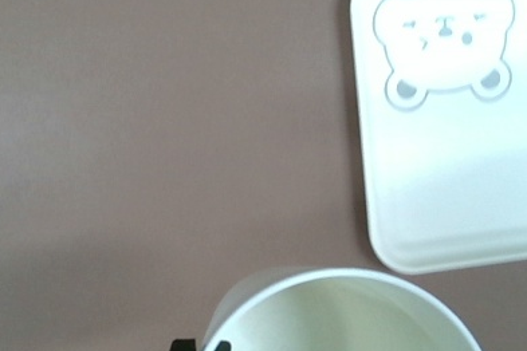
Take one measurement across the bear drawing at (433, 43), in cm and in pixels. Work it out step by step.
Physical span ~ 8.9 cm
Endpoints: (385, 49), (506, 35)
Span in pixels = sqrt((506 - 385)**2 + (49 - 35)**2) = 122 px
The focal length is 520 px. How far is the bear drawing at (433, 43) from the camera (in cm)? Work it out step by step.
Distance from the camera = focal length * physical span / span in pixels = 520 * 8.9 / 122 = 37.9 cm
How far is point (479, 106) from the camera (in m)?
0.37
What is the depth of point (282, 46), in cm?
36.3
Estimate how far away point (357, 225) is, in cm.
38.2
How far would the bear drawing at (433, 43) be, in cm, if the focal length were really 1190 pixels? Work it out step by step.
Distance from the camera = focal length * physical span / span in pixels = 1190 * 8.9 / 122 = 86.8 cm
